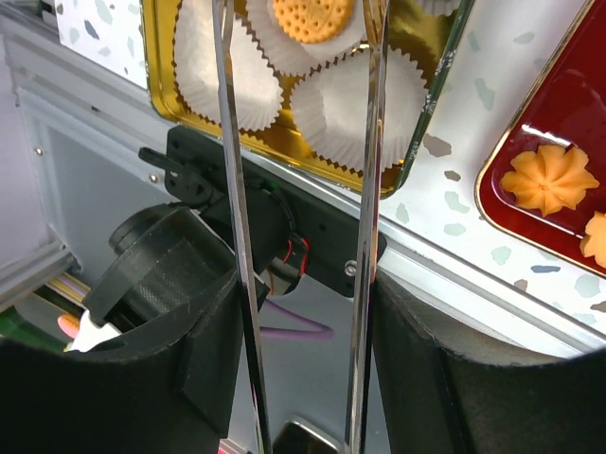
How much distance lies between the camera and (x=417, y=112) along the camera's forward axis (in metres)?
0.201

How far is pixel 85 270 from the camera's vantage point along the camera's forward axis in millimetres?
508

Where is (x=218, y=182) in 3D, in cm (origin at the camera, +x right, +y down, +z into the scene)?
(-7.5, -4.1, 30.3)

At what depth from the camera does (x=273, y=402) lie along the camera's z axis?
47.5cm

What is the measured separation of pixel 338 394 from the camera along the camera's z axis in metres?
0.406

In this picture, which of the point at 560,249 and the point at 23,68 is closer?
the point at 560,249

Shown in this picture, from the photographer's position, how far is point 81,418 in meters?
0.046

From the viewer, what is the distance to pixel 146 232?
0.192 meters

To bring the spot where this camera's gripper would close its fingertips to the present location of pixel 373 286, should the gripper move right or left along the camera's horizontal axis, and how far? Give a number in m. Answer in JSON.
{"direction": "right", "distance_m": 0.024}

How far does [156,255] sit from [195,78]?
0.462 feet

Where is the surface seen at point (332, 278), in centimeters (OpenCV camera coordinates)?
(1.9, 3.8, 31.3)

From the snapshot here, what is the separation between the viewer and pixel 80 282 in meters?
0.519

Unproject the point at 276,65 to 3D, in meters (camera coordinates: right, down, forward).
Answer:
(-0.021, -0.100, 0.221)

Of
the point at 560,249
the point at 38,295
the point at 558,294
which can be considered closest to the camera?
the point at 560,249

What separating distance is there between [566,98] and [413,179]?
0.093 metres

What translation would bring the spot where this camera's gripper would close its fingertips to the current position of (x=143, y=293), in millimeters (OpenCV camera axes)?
(-83, 13, 37)

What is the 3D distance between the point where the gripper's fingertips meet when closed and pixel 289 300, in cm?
21.8

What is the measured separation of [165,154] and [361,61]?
0.649 ft

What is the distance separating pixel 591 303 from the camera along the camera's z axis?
241 millimetres

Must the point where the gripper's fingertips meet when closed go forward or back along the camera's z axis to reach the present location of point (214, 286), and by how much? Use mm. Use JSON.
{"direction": "back", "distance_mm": 27}

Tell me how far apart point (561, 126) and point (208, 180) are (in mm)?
242

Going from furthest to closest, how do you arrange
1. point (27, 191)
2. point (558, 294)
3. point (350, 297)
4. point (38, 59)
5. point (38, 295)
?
point (38, 295), point (27, 191), point (38, 59), point (350, 297), point (558, 294)

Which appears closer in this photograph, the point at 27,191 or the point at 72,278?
the point at 27,191

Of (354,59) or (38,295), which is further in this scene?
(38,295)

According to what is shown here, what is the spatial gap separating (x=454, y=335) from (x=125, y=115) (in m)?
0.341

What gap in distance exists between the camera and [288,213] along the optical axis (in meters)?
0.286

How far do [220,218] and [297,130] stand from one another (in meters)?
0.076
